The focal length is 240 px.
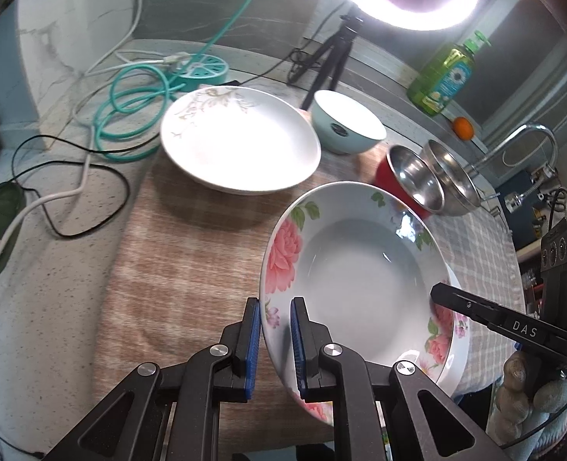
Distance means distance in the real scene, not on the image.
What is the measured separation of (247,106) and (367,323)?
30.2cm

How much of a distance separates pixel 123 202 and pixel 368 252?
0.854 feet

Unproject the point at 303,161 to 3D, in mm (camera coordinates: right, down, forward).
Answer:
(23, -79, 263)

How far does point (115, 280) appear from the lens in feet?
0.544

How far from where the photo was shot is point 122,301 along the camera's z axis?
0.162 m

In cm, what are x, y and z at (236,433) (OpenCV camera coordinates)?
(-3.8, 17.2, 14.5)

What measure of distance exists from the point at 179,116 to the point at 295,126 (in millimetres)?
148

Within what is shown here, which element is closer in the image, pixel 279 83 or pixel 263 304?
pixel 263 304

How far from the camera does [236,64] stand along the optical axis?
0.409 metres

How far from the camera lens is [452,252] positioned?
0.332 meters

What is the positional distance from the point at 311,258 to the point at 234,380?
101 millimetres

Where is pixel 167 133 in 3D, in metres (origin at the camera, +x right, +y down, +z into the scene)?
(-0.122, -0.104, 0.216)

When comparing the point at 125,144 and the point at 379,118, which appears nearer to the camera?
the point at 125,144

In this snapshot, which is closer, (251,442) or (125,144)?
(251,442)

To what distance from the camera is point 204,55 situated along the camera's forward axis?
1.231 feet

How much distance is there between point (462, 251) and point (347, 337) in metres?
0.355

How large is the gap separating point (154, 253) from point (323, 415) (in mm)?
185

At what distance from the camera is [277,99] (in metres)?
0.296

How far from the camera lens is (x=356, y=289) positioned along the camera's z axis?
0.532ft

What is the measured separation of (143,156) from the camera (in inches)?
10.27

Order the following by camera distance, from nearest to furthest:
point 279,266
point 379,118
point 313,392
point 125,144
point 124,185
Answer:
point 313,392 < point 279,266 < point 124,185 < point 125,144 < point 379,118

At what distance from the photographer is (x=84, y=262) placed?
7.23 inches

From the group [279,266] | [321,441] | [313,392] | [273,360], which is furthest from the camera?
[321,441]
